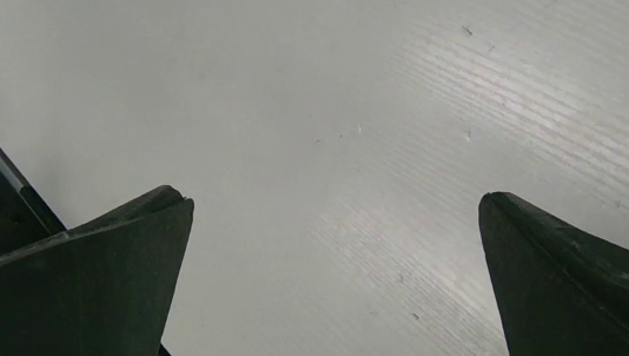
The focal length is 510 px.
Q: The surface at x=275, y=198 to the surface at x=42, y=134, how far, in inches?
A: About 10.8 inches.
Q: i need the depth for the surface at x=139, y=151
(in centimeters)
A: About 42.5 centimeters.
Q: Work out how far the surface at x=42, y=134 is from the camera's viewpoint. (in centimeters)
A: About 49.2 centimeters.
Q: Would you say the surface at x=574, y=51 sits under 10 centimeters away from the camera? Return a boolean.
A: False
